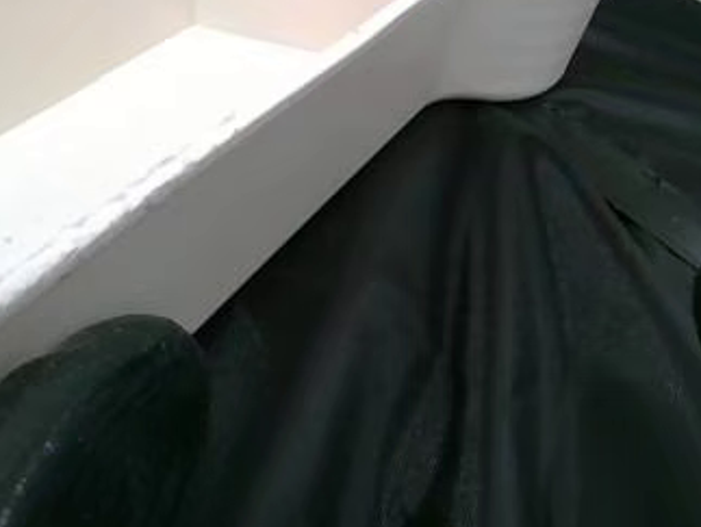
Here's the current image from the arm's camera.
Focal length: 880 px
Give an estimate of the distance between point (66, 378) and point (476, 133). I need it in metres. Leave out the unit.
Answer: 0.150
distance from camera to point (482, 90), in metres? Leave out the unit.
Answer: 0.216
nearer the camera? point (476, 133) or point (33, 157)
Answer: point (33, 157)
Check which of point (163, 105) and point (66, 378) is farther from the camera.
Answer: point (163, 105)
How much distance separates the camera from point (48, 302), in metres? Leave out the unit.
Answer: 0.085
